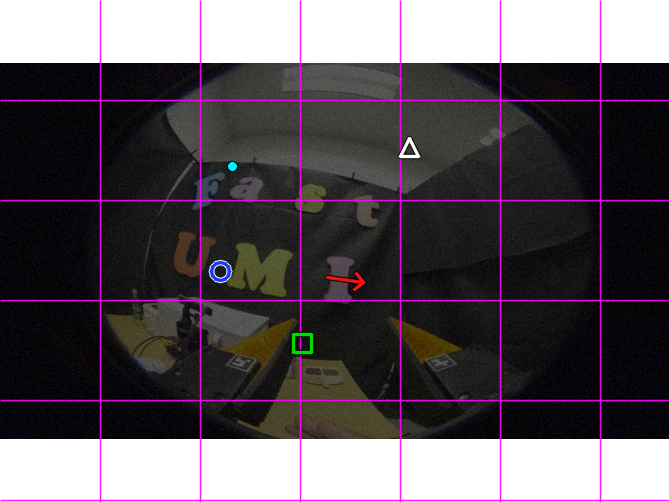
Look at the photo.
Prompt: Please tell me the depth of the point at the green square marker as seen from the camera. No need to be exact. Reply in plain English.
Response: 82 cm from the camera.

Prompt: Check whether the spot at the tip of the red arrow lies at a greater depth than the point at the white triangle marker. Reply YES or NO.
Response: NO

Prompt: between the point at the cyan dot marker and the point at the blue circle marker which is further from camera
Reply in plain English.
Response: Farther: the point at the cyan dot marker

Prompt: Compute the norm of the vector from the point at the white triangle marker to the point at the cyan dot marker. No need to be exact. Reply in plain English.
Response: They're about 236 cm apart.

